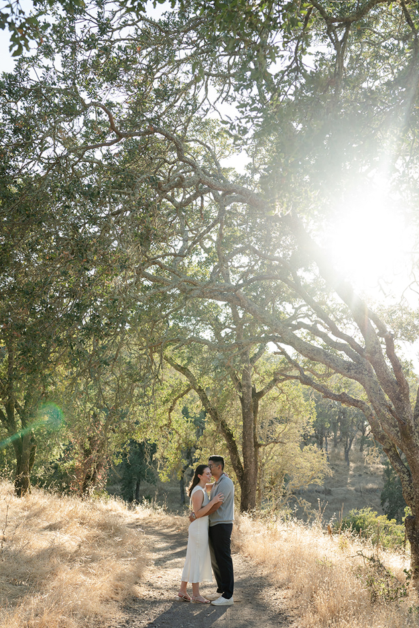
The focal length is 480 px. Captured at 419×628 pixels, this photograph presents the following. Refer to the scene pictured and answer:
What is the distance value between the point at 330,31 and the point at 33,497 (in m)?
12.4

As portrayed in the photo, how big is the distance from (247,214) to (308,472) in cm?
2375

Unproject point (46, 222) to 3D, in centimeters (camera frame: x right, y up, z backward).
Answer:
(-215, 120, -633)

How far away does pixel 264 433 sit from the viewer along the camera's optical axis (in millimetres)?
26622

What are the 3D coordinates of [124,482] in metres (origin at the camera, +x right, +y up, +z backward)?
(-8.90, -17.68, -49.37)

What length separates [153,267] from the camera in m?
11.3

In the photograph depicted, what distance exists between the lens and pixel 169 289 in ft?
24.2

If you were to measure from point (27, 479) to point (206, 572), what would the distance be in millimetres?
12264

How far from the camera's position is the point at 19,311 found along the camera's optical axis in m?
5.70

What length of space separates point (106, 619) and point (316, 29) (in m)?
8.12

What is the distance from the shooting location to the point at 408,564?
367 inches

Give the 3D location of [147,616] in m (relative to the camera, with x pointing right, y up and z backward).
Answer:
(-0.78, -3.85, -5.94)

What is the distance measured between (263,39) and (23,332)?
399 cm

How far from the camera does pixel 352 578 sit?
622 cm

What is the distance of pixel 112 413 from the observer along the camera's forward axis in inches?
282

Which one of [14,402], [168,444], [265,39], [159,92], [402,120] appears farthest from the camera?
[168,444]

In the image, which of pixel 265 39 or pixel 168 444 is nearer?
pixel 265 39

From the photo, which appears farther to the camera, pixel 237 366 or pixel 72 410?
pixel 237 366

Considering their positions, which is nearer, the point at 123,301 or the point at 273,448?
the point at 123,301

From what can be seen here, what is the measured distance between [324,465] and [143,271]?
28.5 m

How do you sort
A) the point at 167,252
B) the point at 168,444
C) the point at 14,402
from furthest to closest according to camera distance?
1. the point at 168,444
2. the point at 14,402
3. the point at 167,252

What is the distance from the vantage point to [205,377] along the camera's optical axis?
57.9 ft

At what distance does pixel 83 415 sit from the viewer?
7089 millimetres
